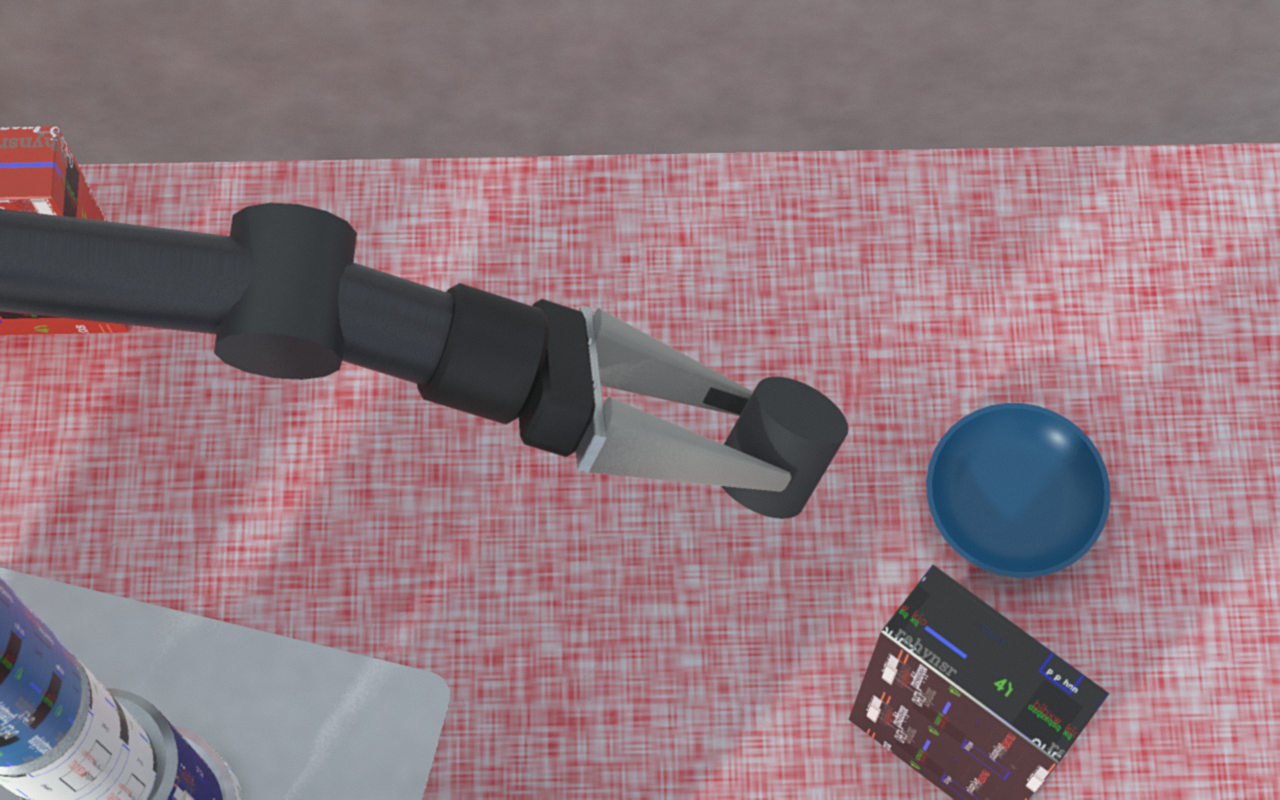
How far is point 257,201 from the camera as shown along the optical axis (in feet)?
4.096

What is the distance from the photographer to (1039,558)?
1169 mm

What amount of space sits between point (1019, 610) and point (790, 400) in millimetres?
181

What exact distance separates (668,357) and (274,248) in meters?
0.198

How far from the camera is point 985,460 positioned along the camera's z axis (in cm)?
119.2

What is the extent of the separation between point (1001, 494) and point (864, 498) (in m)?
0.069

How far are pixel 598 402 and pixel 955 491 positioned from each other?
0.775 feet

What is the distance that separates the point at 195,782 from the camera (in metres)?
1.027

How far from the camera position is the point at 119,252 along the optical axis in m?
0.982

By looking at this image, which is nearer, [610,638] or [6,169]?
[6,169]

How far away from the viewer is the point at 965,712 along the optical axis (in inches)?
39.35

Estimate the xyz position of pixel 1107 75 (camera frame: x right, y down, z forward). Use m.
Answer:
(0.311, -0.216, 1.552)

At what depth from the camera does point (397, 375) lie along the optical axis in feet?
3.385

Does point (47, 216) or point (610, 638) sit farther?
point (610, 638)

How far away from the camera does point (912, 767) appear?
3.738ft

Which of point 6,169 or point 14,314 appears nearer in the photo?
point 6,169

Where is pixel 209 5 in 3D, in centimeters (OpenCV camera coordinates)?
(-26.7, -24.4, 144.4)
